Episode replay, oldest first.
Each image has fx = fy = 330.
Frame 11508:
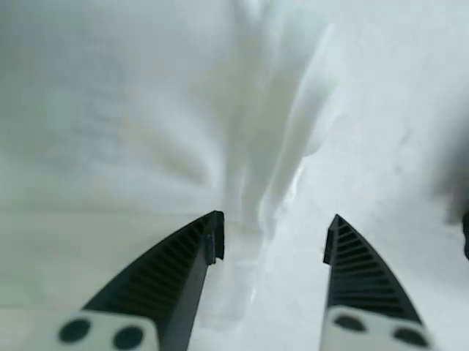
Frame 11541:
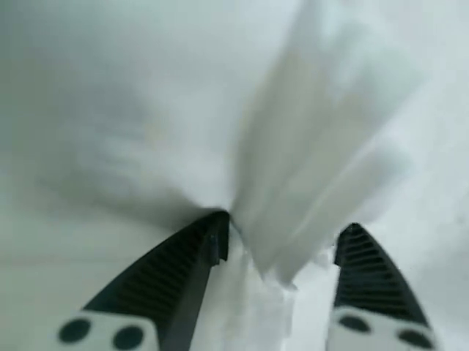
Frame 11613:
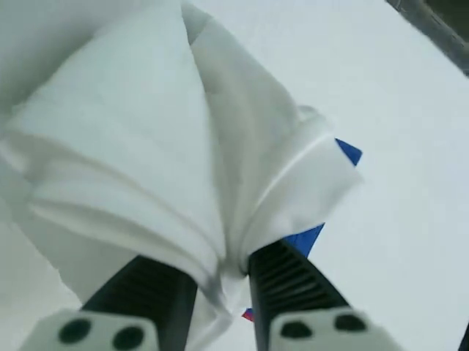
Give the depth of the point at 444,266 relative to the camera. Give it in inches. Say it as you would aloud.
fourteen inches
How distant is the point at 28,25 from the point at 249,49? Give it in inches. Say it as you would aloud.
six inches
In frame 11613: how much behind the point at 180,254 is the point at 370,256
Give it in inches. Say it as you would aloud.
eight inches
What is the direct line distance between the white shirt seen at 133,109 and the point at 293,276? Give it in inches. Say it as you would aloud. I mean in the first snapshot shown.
five inches
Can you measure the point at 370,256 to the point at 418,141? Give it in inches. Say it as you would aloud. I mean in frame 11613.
five inches
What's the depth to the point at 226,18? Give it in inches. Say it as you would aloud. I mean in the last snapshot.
ten inches
